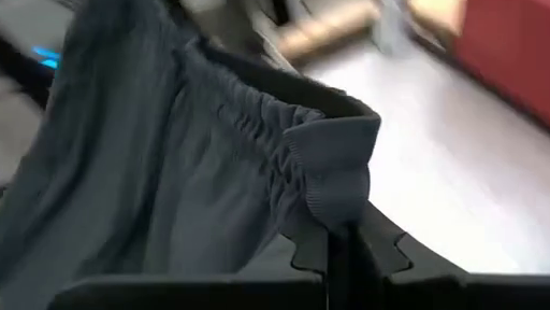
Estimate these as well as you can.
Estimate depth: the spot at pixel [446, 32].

73.8 cm.

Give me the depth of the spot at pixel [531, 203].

Approximately 51.6 cm.

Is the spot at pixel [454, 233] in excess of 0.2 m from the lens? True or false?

true

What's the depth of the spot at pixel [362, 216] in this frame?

About 8.1 cm.

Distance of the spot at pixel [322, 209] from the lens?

Somewhere near 8.5 cm.

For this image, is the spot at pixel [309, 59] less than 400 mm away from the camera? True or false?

false

